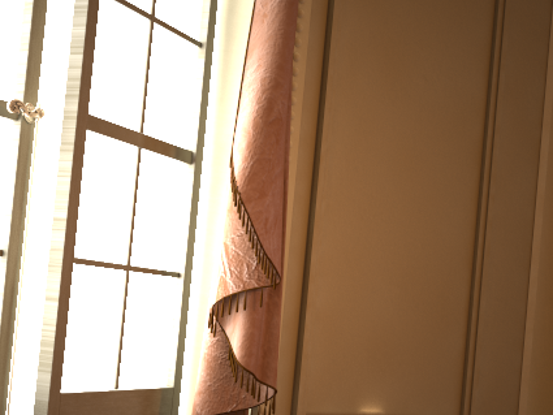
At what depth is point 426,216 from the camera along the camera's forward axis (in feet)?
11.2

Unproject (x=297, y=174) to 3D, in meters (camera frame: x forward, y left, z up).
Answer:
(3.09, -0.05, 0.09)

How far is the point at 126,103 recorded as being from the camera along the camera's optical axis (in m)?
2.81

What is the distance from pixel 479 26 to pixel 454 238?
65 cm

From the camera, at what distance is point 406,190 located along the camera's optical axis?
3374 millimetres

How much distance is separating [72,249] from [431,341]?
128 cm

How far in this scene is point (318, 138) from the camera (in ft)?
10.3

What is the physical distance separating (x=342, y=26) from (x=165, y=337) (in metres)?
0.98

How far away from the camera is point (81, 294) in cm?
266

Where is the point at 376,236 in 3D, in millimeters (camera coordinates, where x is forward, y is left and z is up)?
(3298, -282, -82)

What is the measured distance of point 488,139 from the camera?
11.6 ft

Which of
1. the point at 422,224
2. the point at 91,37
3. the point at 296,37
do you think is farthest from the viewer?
the point at 422,224

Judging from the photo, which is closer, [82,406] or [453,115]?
[82,406]

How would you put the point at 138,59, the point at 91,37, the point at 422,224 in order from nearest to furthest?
the point at 91,37 < the point at 138,59 < the point at 422,224

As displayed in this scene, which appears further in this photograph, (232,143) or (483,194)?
(483,194)

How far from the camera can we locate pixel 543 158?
12.1 feet

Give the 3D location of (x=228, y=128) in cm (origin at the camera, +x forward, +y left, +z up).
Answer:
(318, 13, 22)

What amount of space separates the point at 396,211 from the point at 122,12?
1.03m

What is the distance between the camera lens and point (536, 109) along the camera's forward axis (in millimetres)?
3671

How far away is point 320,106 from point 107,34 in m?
0.69

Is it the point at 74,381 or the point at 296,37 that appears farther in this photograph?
the point at 296,37

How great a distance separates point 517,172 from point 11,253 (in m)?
1.72

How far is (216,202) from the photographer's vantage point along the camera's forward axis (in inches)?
125
